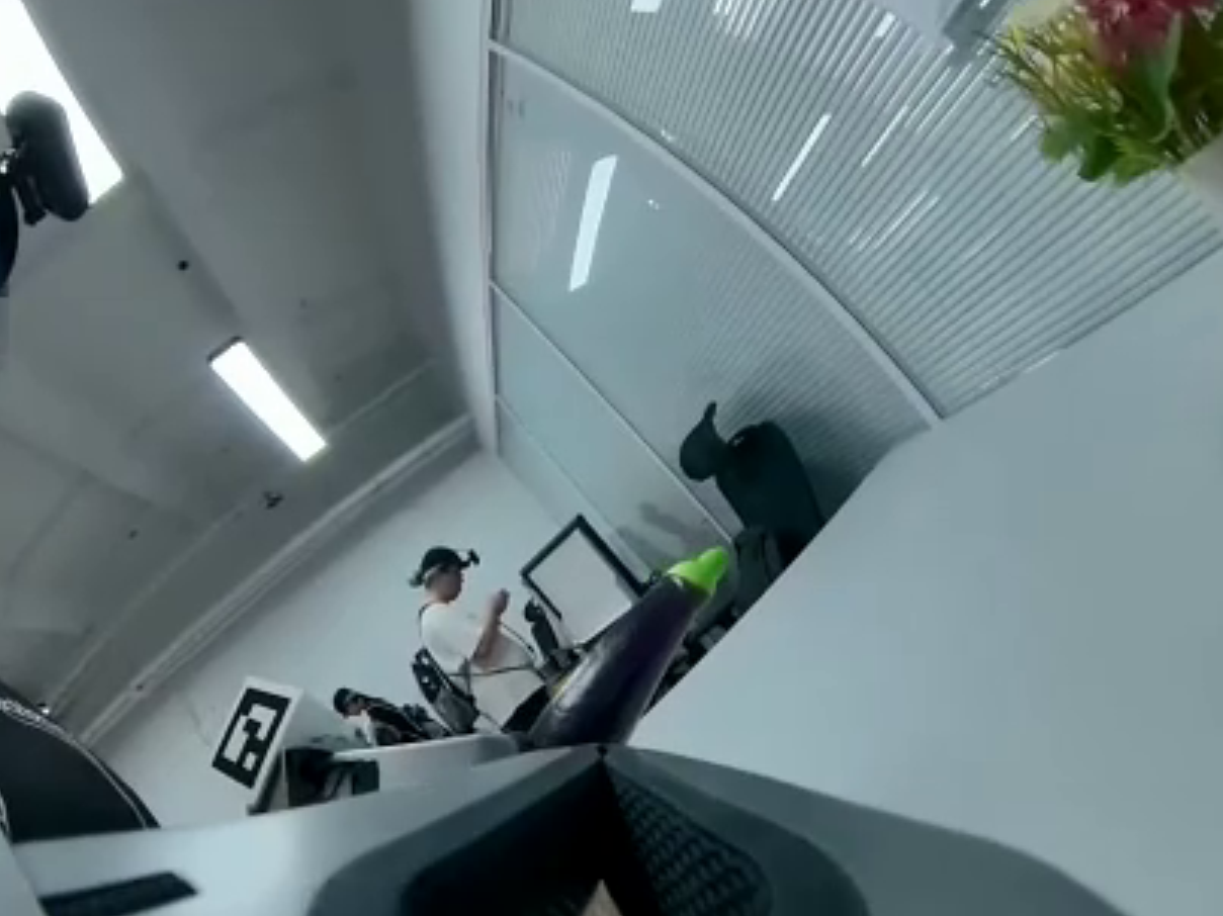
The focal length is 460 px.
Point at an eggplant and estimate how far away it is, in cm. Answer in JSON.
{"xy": [602, 699], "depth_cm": 18.9}
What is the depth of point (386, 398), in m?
3.707
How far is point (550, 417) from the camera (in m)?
2.735
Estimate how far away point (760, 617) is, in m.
0.844
